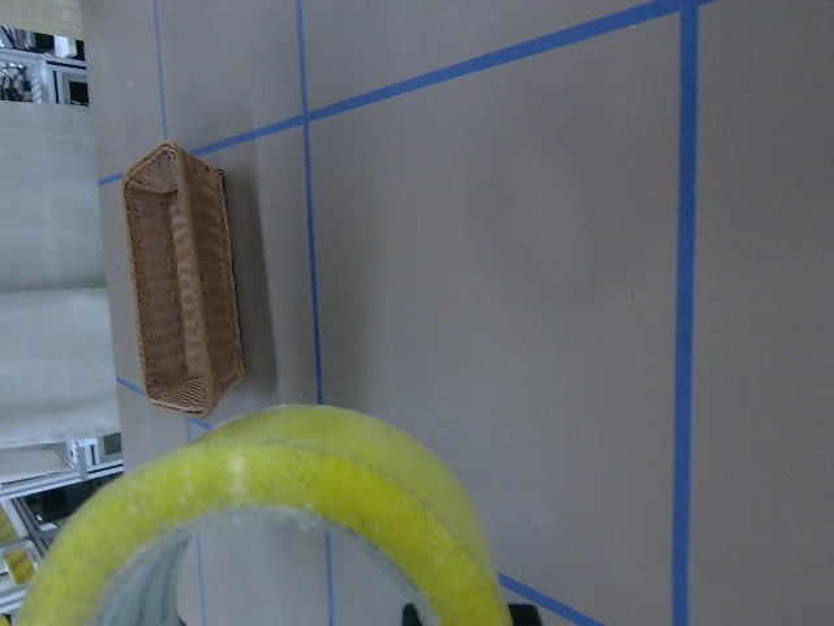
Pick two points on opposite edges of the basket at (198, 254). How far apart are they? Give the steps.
Actual size: about 32.9 cm
Opposite edges: (167, 142), (198, 415)
Size in the image = sqrt((198 - 167)^2 + (415 - 142)^2) = 275 px
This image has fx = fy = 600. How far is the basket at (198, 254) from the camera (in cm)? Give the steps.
Depth = focal length * actual size / size in the image = 600 * 32.9 / 275 = 71.8 cm
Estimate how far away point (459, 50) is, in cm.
46.4
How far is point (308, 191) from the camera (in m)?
0.644
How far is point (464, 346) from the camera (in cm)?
49.7
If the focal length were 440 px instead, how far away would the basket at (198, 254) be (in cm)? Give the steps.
Depth = focal length * actual size / size in the image = 440 * 32.9 / 275 = 52.6 cm
